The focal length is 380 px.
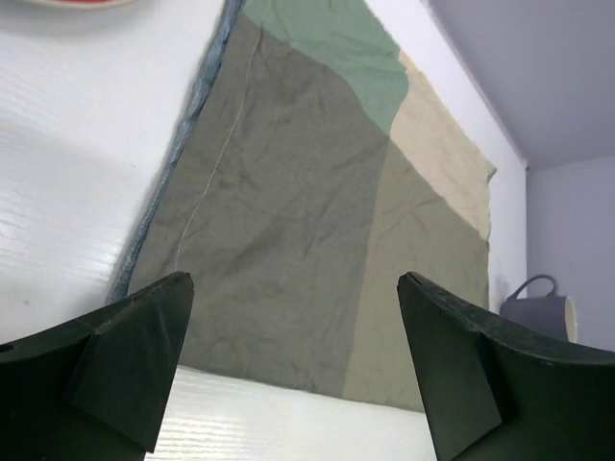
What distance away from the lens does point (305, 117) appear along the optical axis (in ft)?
1.030

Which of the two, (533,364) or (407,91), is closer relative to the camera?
(533,364)

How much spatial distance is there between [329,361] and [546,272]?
728mm

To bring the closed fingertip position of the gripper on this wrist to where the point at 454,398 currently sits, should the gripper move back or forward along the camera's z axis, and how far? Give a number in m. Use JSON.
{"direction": "back", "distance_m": 0.054}

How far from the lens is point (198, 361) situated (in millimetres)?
225

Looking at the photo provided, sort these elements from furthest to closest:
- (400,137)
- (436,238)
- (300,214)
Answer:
(436,238)
(400,137)
(300,214)

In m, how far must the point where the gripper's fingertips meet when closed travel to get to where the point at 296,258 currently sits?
0.145

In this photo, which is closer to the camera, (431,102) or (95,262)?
(95,262)

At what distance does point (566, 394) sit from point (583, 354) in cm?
1.5

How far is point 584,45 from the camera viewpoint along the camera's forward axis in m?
0.599

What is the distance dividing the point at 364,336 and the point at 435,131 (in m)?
0.312

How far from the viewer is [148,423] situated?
109 millimetres

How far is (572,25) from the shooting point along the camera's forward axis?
1.873 ft

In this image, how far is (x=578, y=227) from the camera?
0.823 metres

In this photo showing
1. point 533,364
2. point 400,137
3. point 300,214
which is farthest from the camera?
point 400,137

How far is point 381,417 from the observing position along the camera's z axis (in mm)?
367

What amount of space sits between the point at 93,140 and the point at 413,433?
0.409 meters

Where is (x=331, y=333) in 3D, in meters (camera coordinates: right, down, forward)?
(0.018, 0.083, 0.321)

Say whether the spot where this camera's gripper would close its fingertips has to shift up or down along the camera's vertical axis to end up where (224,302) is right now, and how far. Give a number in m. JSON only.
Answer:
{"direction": "down", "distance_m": 0.026}

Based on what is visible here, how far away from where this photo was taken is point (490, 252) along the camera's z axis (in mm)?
648

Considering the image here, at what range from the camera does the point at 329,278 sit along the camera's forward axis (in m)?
0.324

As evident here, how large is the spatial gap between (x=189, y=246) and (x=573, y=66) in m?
0.727

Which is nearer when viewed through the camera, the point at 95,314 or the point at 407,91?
the point at 95,314

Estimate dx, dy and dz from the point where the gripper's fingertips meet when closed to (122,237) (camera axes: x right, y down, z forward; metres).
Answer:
(-0.100, -0.015, 0.061)

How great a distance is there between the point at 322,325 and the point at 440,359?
215mm

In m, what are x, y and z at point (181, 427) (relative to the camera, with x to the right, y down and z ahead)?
(-0.077, 0.115, 0.223)

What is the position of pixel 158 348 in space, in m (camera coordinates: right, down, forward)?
(-0.047, 0.035, 0.117)
